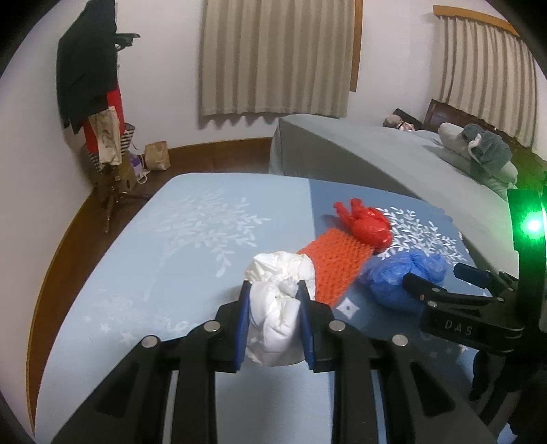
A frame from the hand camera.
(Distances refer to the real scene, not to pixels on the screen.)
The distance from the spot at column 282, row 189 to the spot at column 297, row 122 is 46 inches.
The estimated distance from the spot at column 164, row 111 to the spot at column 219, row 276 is 75 inches.
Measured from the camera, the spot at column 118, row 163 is 37 inches away.
